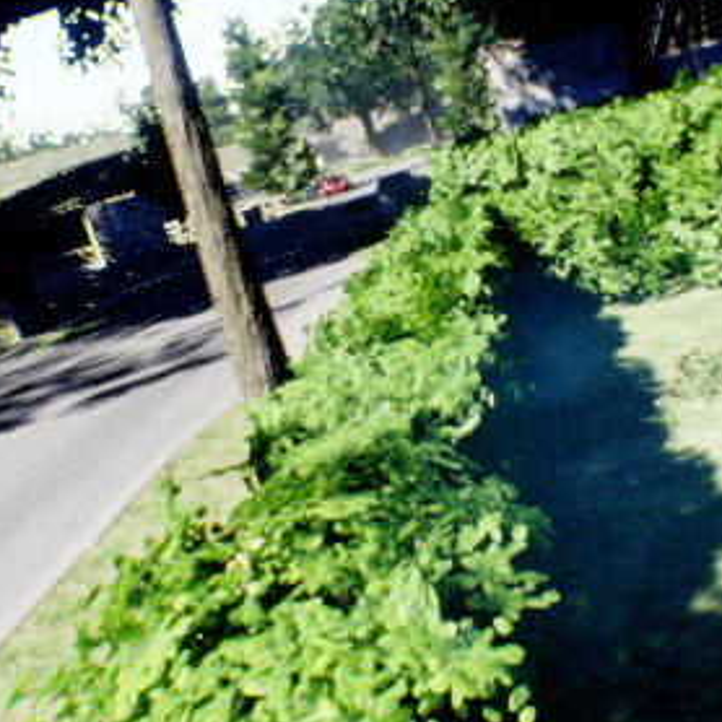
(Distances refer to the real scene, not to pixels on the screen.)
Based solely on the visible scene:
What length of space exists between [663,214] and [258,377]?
6717 millimetres

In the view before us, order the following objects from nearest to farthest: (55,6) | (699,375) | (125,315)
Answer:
1. (699,375)
2. (125,315)
3. (55,6)

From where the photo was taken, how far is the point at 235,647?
8.44 feet

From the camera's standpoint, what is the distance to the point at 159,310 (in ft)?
95.1

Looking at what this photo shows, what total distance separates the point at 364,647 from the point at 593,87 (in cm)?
5941

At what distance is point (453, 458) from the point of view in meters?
3.64

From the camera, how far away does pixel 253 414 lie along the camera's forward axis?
4.66 meters

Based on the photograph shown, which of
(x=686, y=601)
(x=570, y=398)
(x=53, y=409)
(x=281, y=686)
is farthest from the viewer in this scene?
(x=53, y=409)

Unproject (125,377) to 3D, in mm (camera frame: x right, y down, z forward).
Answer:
(-4930, 221, 19065)

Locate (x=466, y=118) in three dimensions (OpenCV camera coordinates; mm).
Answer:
(10065, -22972, 75187)

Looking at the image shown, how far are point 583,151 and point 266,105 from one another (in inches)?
2337

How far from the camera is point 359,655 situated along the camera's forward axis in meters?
2.24

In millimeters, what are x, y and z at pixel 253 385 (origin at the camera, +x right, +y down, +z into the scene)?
(-1595, 300, 13568)

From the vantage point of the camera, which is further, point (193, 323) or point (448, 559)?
point (193, 323)

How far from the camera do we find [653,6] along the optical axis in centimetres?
5334

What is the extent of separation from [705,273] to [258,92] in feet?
198

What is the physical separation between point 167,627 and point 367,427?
4.52ft

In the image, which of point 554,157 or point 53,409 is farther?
point 53,409

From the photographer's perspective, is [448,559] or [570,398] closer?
[448,559]

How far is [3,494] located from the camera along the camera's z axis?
13248mm

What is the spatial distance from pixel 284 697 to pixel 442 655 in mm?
405

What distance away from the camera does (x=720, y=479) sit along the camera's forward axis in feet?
22.2

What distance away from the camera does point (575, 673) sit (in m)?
5.27
